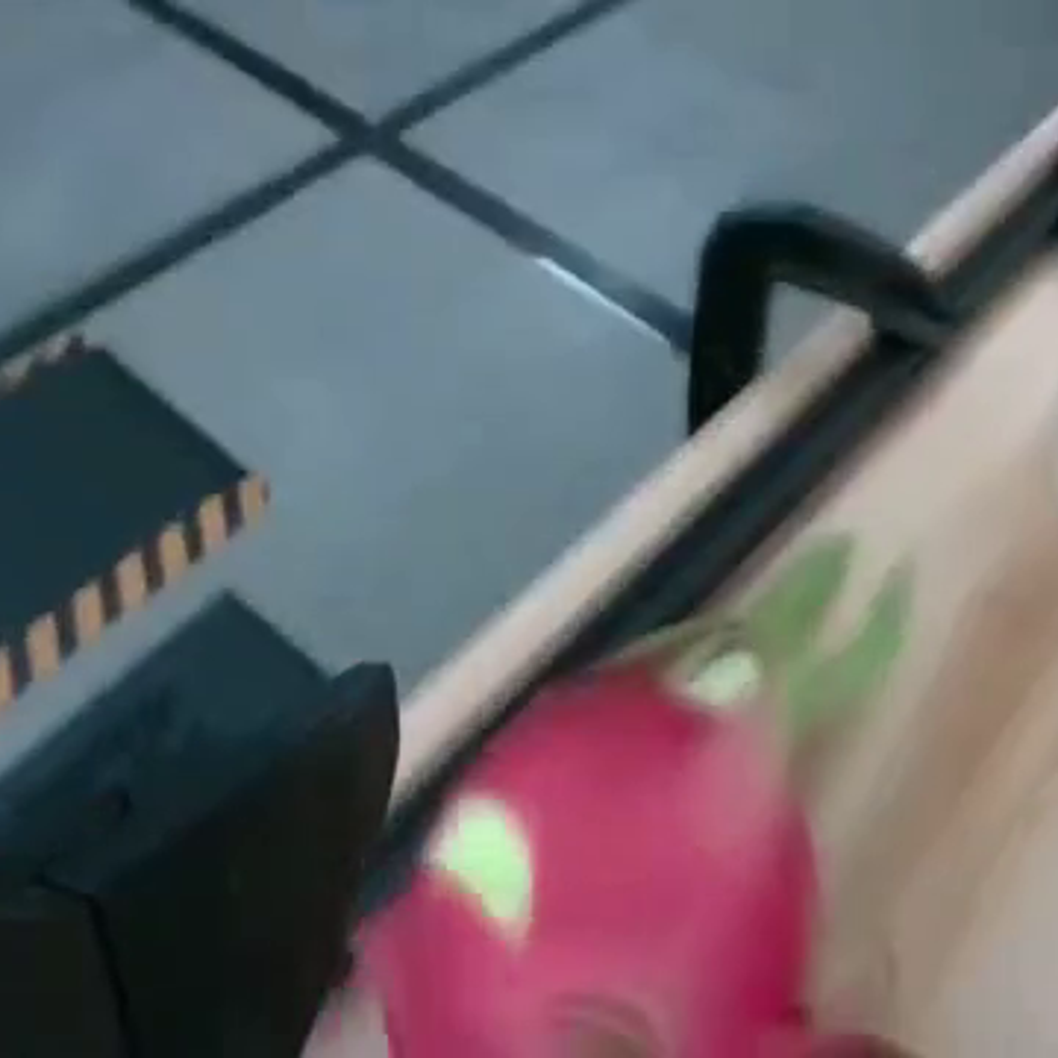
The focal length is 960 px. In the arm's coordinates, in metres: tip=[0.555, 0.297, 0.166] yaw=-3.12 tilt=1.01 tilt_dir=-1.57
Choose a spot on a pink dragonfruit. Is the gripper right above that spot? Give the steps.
Pink dragonfruit: at (586, 865)
Spot straight below the gripper: (699, 919)
Offset right in the picture ≈ -0.021 m
Offset up in the picture ≈ 0.009 m
Picture right, in the arm's axes = (cos(yaw), sin(yaw)) = (cos(-3.12), sin(-3.12)) = (-1.000, -0.022)
Picture up, in the arm's axes = (-sin(yaw), cos(yaw)) = (0.022, -1.000)
Move = offset right · picture right + offset up · picture up = -0.021 · (-1.000, -0.022) + 0.009 · (0.022, -1.000) = (0.021, -0.009) m
Goal = tip + move = (0.555, 0.297) + (0.021, -0.009) = (0.576, 0.288) m
Length of the move = √(0.021² + (-0.009)²) = 0.023 m
Lined up (within 0.02 m)? 0.023 ≥ 0.02, so no
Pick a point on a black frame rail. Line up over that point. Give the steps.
Black frame rail: at (809, 265)
Spot straight below the gripper: (699, 919)
Offset right in the picture ≈ 0.051 m
Offset up in the picture ≈ 0.248 m
Picture right, in the arm's axes = (cos(yaw), sin(yaw)) = (cos(-3.12), sin(-3.12)) = (-1.000, -0.022)
Picture up, in the arm's axes = (-sin(yaw), cos(yaw)) = (0.022, -1.000)
Move = offset right · picture right + offset up · picture up = 0.051 · (-1.000, -0.022) + 0.248 · (0.022, -1.000) = (-0.046, -0.249) m
Goal = tip + move = (0.555, 0.297) + (-0.046, -0.249) = (0.509, 0.048) m
Length of the move = √((-0.046)² + (-0.249)²) = 0.253 m
Lined up to begin with (within 0.02 m)? 0.253 ≥ 0.02, so no
